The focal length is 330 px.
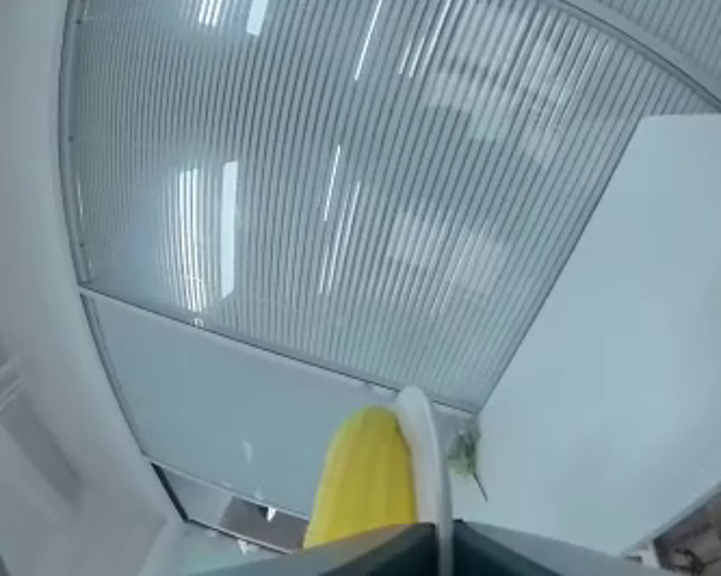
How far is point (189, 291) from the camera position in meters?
1.085

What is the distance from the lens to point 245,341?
3.633 ft

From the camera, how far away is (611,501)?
0.277 meters

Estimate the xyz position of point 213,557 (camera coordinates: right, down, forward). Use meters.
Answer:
(-1.259, 1.962, 1.959)

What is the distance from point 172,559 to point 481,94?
3.255 meters

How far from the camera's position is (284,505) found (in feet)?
5.042

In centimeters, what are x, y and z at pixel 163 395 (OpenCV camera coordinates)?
(-91.1, 43.9, 137.7)

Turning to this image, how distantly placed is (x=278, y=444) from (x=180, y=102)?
4.110 ft

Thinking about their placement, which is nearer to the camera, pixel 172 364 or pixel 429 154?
pixel 429 154

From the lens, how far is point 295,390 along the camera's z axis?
1133 millimetres

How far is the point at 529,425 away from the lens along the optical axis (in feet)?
1.969

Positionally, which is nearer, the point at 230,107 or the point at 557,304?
the point at 557,304

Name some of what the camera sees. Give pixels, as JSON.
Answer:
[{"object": "plate", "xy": [425, 466]}]

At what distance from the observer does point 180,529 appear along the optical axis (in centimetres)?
211.8

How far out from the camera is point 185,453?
1559 mm

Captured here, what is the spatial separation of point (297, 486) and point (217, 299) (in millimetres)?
978

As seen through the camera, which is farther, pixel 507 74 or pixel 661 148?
pixel 507 74

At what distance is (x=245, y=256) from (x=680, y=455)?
1.052m
